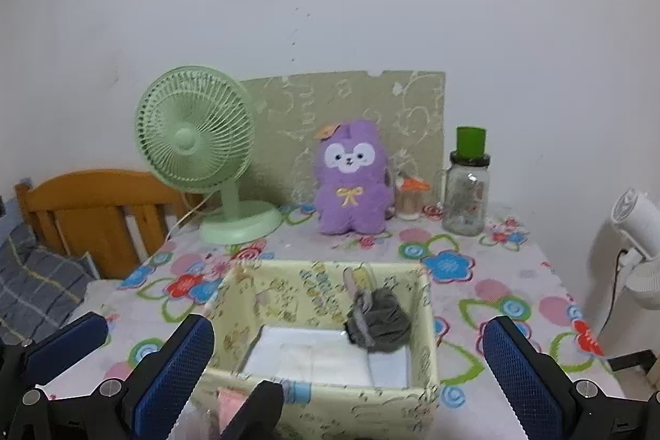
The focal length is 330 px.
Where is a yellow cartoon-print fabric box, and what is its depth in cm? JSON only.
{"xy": [271, 291], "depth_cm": 34.3}
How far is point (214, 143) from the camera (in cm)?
46.3
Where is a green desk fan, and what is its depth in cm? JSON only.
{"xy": [195, 114], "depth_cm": 43.8}
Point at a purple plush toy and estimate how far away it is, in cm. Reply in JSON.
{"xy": [354, 195], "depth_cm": 56.7}
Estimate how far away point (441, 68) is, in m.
0.574
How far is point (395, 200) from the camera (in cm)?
62.6
